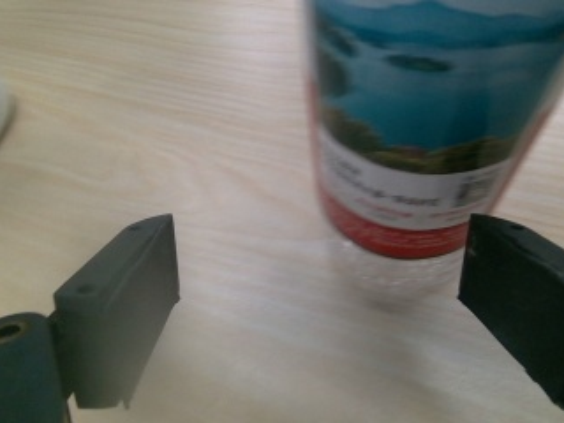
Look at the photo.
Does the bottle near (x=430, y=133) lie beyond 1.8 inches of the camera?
Yes.
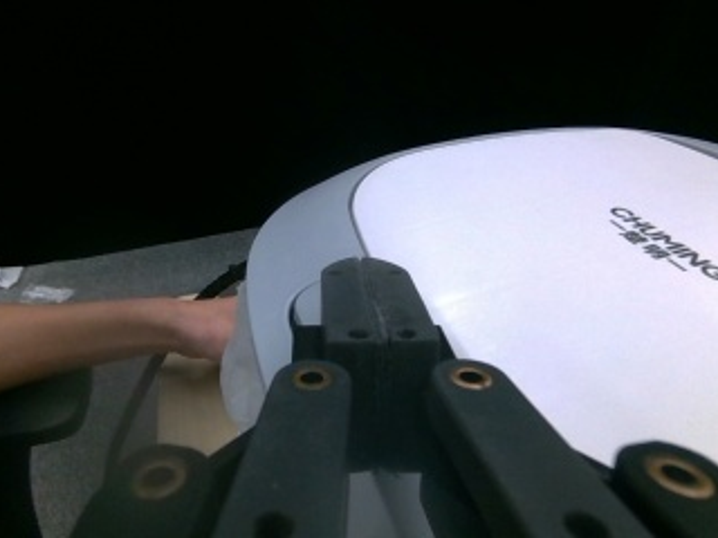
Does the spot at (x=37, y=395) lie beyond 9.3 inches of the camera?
Yes.
